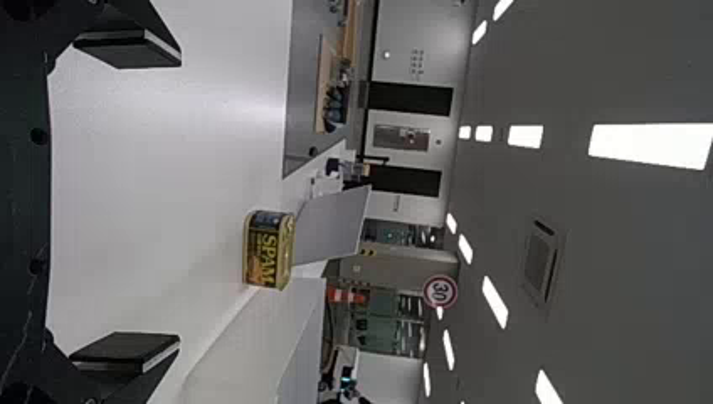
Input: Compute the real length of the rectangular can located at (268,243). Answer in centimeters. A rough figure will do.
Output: 9 cm
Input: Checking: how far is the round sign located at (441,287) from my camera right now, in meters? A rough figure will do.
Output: 4.88 m
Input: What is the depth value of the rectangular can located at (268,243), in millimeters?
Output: 448 mm
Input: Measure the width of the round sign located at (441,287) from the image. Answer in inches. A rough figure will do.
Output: 17 in
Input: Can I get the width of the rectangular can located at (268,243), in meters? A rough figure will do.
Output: 0.06 m
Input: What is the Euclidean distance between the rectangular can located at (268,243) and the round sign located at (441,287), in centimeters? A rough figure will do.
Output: 473 cm
